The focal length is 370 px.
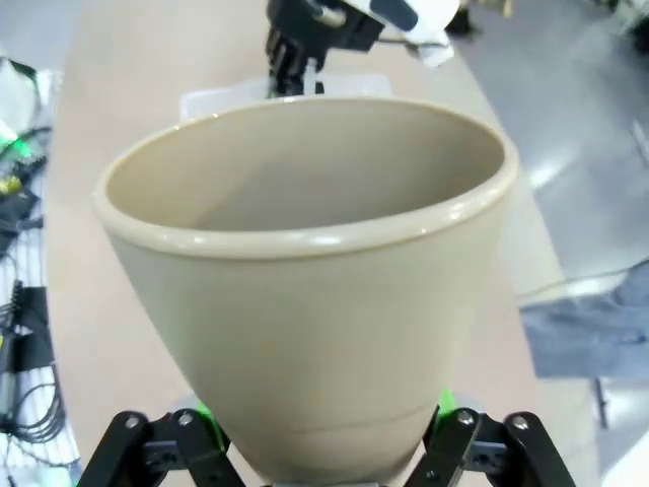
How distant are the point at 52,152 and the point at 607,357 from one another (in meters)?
1.051

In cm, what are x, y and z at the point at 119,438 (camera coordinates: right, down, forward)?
(-5.5, 4.8, 7.9)

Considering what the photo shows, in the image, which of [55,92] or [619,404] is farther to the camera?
[619,404]

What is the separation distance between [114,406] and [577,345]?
0.857 meters

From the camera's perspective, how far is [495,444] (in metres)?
0.084

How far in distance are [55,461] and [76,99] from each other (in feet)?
1.899

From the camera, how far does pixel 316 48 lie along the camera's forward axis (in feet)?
0.779

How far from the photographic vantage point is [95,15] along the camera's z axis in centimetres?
49.3

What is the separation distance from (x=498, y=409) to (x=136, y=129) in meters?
0.613

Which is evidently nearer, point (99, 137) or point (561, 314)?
point (99, 137)

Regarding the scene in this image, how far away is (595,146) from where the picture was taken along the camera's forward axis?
1832 millimetres

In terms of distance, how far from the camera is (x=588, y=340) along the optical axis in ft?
2.076

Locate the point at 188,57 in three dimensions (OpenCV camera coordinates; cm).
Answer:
(-21.6, -31.0, 48.8)

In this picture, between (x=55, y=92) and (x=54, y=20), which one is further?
(x=54, y=20)

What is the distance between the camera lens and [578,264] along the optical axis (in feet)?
5.050

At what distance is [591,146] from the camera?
1822 mm

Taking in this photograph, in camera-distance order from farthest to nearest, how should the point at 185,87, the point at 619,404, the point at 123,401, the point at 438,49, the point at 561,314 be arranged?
the point at 619,404 > the point at 561,314 > the point at 185,87 > the point at 123,401 > the point at 438,49

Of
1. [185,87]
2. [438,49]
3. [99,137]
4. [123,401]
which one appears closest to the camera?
[438,49]

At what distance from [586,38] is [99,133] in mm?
3737

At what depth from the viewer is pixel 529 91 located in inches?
71.80

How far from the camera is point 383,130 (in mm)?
103

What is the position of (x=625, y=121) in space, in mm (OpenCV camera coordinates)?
(2300, -1046, 2032)

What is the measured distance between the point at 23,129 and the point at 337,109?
0.770m
